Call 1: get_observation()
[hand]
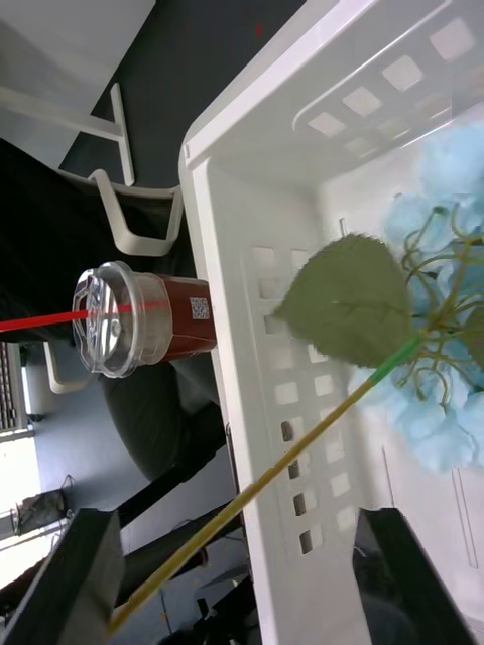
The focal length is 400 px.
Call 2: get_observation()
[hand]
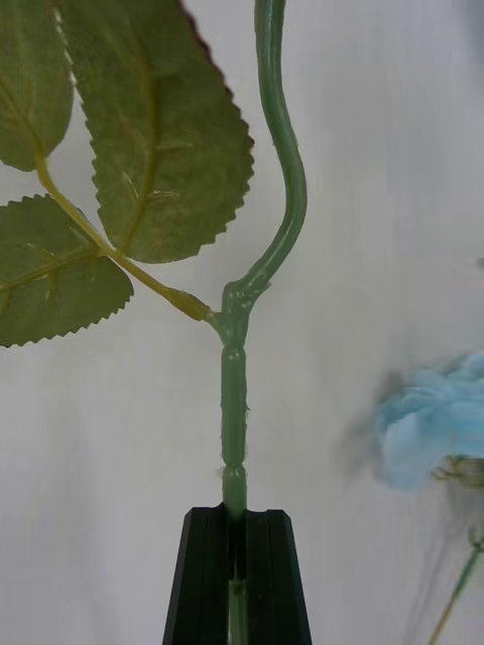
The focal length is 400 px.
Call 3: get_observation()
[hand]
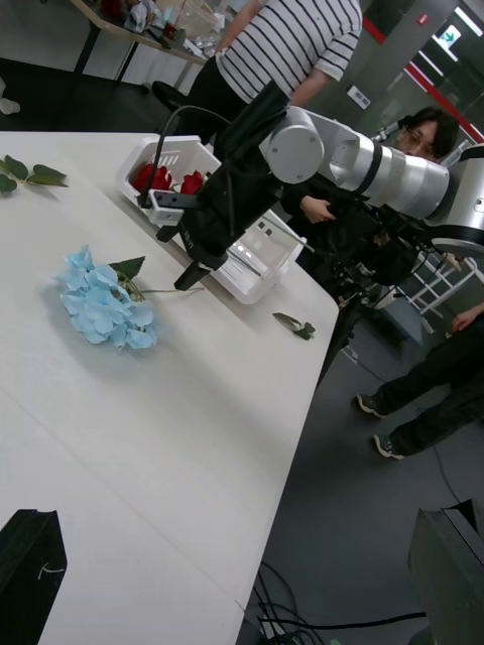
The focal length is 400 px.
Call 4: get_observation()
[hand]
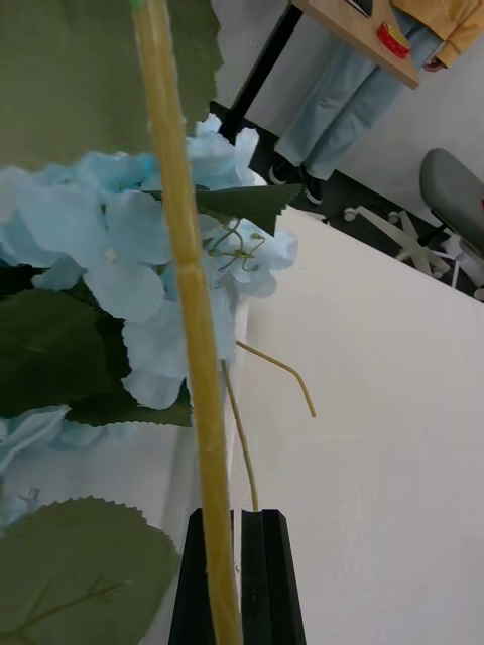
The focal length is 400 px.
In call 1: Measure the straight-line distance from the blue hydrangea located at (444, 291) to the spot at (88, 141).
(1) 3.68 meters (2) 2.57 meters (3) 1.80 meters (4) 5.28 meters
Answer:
2
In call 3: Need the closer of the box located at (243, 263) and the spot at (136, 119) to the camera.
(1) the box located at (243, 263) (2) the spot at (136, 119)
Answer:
1
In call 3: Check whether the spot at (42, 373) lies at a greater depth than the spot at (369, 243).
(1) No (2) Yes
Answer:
1
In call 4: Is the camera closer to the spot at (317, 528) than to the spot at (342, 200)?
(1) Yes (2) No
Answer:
1
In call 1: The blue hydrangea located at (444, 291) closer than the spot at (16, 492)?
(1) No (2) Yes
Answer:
2
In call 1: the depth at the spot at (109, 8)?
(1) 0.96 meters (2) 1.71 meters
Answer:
2
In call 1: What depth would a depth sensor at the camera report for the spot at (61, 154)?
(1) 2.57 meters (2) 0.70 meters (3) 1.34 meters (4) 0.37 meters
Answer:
1
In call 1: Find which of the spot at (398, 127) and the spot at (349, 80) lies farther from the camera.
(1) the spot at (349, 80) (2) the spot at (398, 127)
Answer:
2
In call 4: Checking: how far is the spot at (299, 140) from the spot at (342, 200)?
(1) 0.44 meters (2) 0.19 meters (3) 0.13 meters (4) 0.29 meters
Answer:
1
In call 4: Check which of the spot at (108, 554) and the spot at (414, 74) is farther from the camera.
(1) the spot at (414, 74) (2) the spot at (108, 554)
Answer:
1
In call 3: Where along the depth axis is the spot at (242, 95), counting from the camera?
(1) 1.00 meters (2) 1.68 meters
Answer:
2
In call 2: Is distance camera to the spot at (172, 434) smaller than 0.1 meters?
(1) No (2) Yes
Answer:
1
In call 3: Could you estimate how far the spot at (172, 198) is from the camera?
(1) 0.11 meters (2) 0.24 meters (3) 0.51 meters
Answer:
3
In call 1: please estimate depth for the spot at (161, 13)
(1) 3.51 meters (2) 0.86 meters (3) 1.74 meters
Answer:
3
